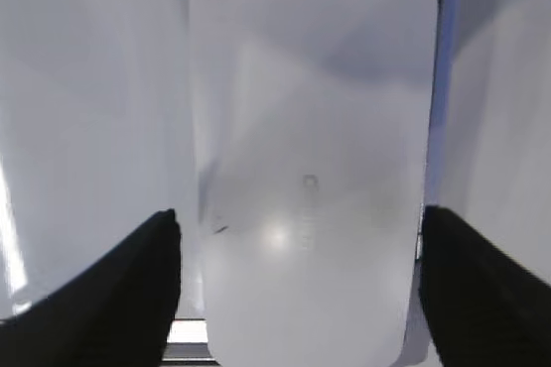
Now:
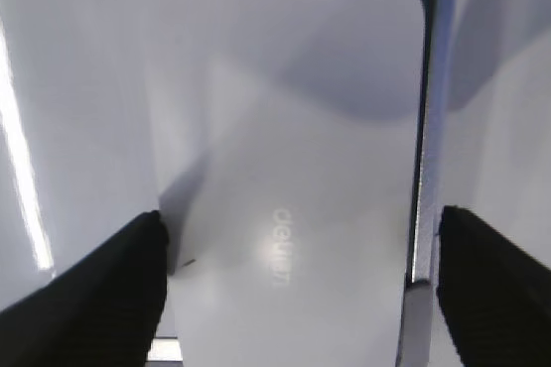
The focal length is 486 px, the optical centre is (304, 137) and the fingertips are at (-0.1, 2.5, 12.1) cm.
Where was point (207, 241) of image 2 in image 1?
[238, 208]
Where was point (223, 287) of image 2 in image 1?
[251, 252]
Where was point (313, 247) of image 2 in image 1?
[335, 212]
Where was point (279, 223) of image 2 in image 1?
[306, 188]
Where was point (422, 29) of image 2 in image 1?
[435, 12]
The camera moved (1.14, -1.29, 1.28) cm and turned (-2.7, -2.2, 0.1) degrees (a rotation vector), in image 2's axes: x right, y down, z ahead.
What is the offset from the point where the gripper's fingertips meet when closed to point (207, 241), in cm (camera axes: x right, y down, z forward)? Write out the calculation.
Same point in image 1: (238, 208)
Lens distortion: small
Corrected for the turn = (238, 208) rotated by (2.7, 2.2, -0.1) degrees = (257, 185)
Parallax in y = 185 - 241 = -56 px
Pixels from centre = 185 - 137 = 48 px
Depth = (focal length * move down - pixels from centre * move ahead) / parallax = (486 * (-1.29) - 48 * 1.28) / (-56) = (-626.94 - 61.44) / (-56) = -688.38 / (-56) = 12.3 cm
Right of the camera = (x - centre x) * depth / focal length = (207 - 304) * 12.3 / 486 = -2.5 cm
Down from the camera = (y - centre y) * depth / focal length = (241 - 137) * 12.3 / 486 = 2.6 cm
Offset = (right, down, depth) - fingertips = (-2.5, 2.6, 12.3) - (-0.1, 2.5, 12.1) = (-2.4, 0.1, 0.2) cm
Between the fingers? maybe
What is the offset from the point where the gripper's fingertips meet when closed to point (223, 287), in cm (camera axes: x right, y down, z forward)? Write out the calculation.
Same point in image 1: (251, 252)
Lens distortion: small
Corrected for the turn = (251, 252) rotated by (2.7, 2.2, -0.1) degrees = (270, 228)
Parallax in y = 228 - 287 = -59 px
Pixels from centre = 228 - 137 = 91 px
Depth = (focal length * move down - pixels from centre * move ahead) / parallax = (486 * (-1.29) - 91 * 1.28) / (-59) = (-626.94 - 116.48) / (-59) = -743.42 / (-59) = 12.6 cm
Right of the camera = (x - centre x) * depth / focal length = (223 - 304) * 12.6 / 486 = -2.1 cm
Down from the camera = (y - centre y) * depth / focal length = (287 - 137) * 12.6 / 486 = 3.9 cm
Offset = (right, down, depth) - fingertips = (-2.1, 3.9, 12.6) - (-0.1, 2.5, 12.1) = (-2.0, 1.4, 0.5) cm
Between the fingers? maybe
